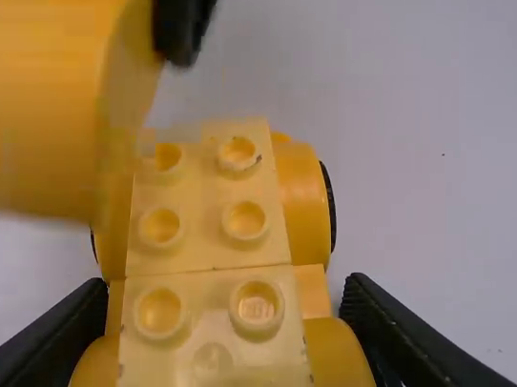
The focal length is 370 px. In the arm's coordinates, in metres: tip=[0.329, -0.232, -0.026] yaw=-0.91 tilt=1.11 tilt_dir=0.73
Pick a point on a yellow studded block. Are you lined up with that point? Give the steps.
Yellow studded block: pixel (207, 329)
Going straight down, the gripper lands at: (226, 296)
Offset right in the picture ≈ 0.000 m
Offset up in the picture ≈ -0.014 m
Picture right, in the arm's axes = (cos(yaw), sin(yaw)) = (cos(-0.91), sin(-0.91)) = (0.614, -0.790)
Picture up, in the arm's axes = (-sin(yaw), cos(yaw)) = (0.790, 0.614)
Move = offset right × picture right + offset up × picture up = 0.000 × (0.614, -0.790) + (-0.014) × (0.790, 0.614) = (-0.011, -0.009) m
New position = tip + move = (0.329, -0.232) + (-0.011, -0.009) = (0.318, -0.241) m
Length of the move = √((-0.011)² + (-0.009)²) = 0.014 m
Lined up (within 0.02 m)? 0.014 < 0.02, so yes
